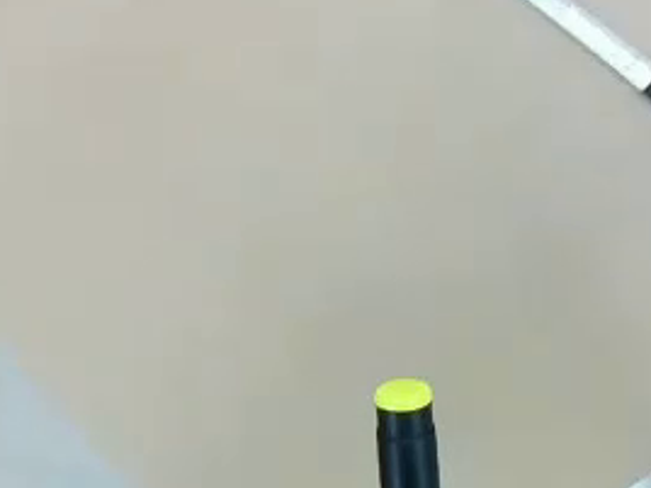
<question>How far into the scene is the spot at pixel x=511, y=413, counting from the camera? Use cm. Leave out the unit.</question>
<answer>47.4</answer>
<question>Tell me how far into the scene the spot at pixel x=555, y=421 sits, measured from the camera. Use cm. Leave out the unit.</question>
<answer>47.1</answer>
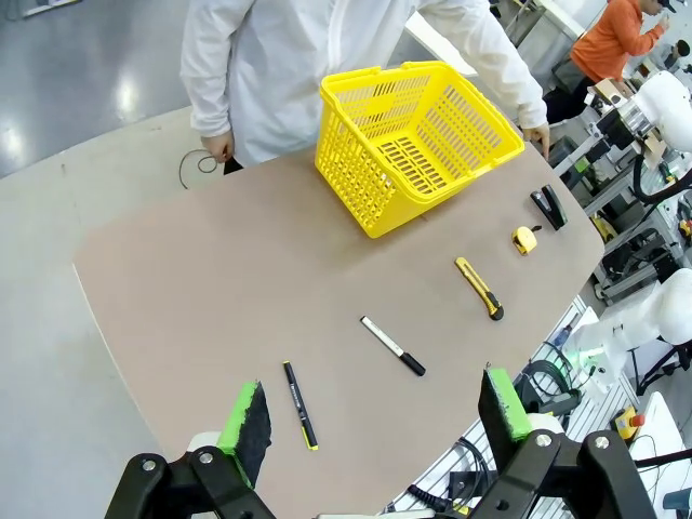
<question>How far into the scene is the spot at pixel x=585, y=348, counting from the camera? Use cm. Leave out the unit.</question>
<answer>91.7</answer>
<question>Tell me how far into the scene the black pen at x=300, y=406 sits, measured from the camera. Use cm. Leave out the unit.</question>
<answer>52.6</answer>
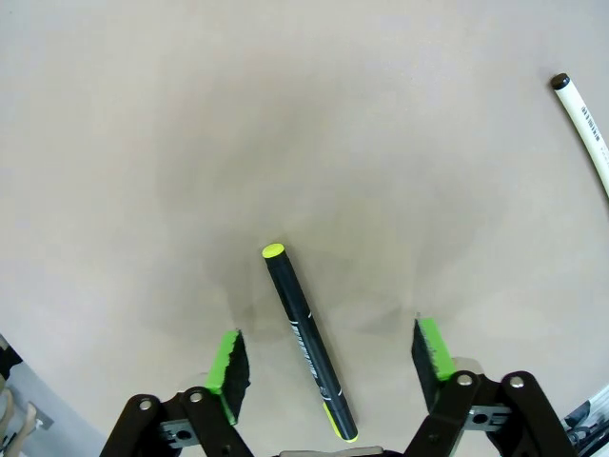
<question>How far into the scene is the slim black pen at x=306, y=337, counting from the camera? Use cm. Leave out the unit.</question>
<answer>14.9</answer>
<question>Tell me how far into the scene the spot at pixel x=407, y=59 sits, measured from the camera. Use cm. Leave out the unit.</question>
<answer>11.5</answer>
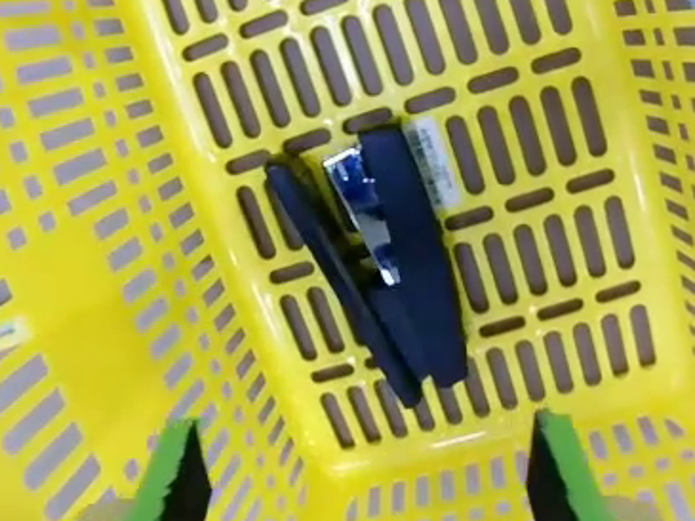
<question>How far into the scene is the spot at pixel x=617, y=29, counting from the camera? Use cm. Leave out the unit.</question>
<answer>24.9</answer>
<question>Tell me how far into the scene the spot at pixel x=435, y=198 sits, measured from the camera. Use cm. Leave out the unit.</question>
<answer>29.1</answer>
